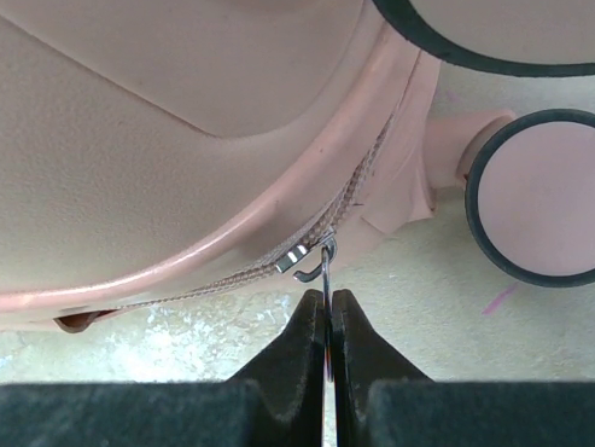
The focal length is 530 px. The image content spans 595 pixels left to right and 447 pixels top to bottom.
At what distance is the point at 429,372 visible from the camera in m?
0.206

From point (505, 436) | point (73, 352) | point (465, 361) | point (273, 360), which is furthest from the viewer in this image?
point (73, 352)

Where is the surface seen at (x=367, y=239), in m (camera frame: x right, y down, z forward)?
(0.029, 0.007, 0.214)

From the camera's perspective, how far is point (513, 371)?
0.634ft

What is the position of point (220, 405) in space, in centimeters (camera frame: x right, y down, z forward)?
(-0.5, 1.2, 3.4)

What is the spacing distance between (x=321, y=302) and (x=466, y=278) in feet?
0.316

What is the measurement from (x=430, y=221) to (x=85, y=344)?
7.33 inches

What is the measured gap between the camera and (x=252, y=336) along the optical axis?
0.240 meters

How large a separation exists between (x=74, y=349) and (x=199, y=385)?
0.896 ft

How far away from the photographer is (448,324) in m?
0.206

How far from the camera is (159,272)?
0.110 meters

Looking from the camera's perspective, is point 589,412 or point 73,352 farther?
point 73,352

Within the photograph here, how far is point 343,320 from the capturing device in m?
0.115

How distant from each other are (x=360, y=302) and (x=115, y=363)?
131mm

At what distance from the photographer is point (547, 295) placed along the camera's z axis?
0.194m

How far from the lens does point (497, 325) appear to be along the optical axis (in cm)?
19.8

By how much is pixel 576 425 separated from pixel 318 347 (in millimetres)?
71

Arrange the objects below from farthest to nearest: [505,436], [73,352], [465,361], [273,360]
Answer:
[73,352], [465,361], [273,360], [505,436]

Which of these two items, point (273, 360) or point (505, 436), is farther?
point (273, 360)

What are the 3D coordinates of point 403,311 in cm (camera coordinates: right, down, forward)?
(4.4, 3.6, 21.4)

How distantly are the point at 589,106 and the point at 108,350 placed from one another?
0.248 m

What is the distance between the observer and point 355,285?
0.225 metres

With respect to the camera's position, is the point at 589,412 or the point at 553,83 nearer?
the point at 589,412
